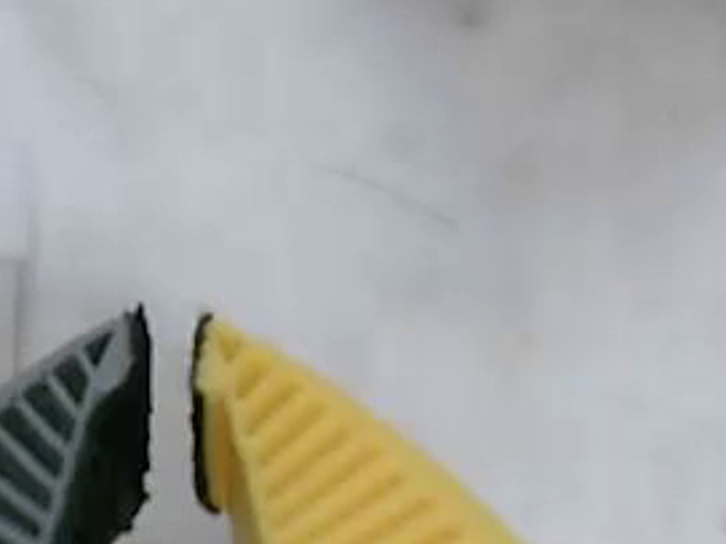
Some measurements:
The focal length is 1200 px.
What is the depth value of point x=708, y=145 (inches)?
5.8
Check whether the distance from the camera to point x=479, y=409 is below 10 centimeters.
nope
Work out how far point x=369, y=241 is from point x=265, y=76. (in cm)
2.9
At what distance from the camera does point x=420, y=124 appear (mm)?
161
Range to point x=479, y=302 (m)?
0.156
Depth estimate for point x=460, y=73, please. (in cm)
16.0
